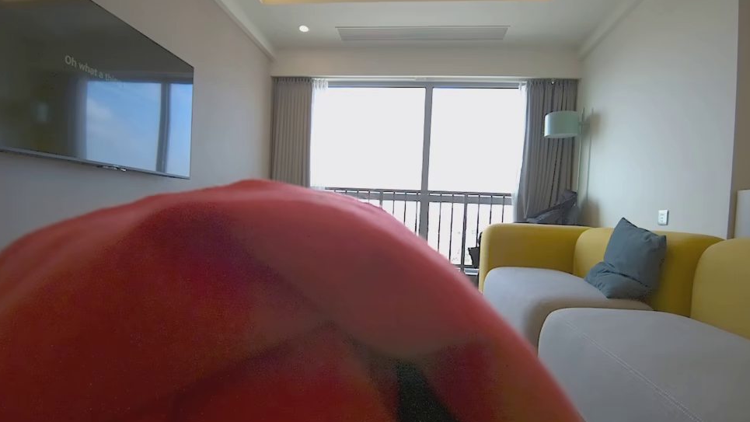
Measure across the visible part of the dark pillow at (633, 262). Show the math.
Actual span ≈ 33.0 cm
Endpoints: (612, 297), (652, 232)
Apparent span = √((652 - 612)² + (297 - 232)²) = 76 px
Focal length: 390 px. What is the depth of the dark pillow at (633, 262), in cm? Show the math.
Distance = focal length × actual span / apparent span = 390 × 33.0 / 76 = 169.3 cm
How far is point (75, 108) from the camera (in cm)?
161.3
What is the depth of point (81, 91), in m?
1.63
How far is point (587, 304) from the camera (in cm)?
161.7
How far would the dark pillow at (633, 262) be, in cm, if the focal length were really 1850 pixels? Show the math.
Distance = focal length × actual span / apparent span = 1850 × 33.0 / 76 = 803.3 cm
